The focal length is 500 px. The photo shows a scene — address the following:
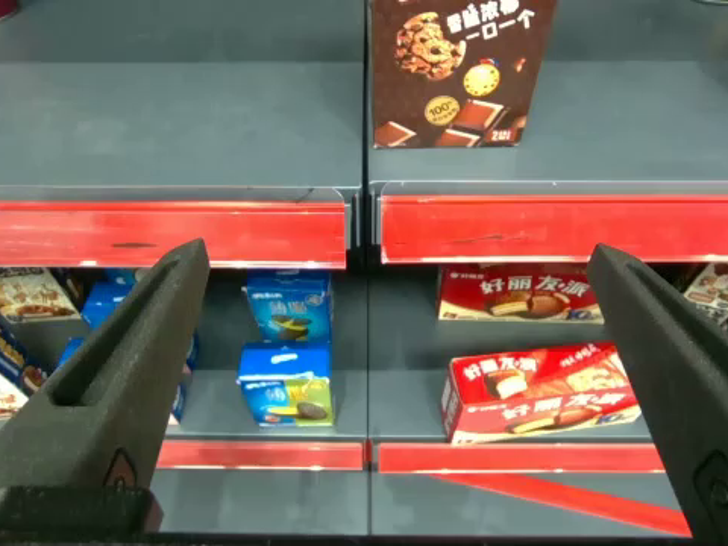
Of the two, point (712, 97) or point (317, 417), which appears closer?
point (712, 97)

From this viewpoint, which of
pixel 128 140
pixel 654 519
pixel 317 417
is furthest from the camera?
pixel 654 519

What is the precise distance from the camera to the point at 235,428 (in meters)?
0.621

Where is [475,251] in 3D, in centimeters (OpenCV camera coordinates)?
(6.8, -1.3, 29.8)

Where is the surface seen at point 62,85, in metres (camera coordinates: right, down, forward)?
(-0.227, -0.141, 0.368)

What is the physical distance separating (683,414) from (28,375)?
0.692 metres

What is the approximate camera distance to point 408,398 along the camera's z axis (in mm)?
650

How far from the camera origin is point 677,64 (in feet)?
1.164

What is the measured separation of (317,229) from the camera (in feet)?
0.976

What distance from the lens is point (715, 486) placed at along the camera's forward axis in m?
0.078

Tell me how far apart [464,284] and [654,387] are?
1.888ft

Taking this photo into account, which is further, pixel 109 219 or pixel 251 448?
pixel 251 448

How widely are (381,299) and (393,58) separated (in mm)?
504

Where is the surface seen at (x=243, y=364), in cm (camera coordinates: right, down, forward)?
(-13.3, 10.2, 54.4)

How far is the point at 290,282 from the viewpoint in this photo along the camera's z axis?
601mm

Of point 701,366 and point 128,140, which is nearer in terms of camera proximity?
point 701,366

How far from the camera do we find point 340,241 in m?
0.299

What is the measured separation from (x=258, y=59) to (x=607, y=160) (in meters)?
0.275

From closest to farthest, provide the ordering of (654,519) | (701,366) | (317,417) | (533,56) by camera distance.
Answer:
(701,366), (533,56), (317,417), (654,519)

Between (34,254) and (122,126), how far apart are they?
0.103 m

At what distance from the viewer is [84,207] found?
0.295 meters

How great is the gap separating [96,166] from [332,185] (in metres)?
0.152

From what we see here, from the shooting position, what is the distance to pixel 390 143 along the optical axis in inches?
12.08
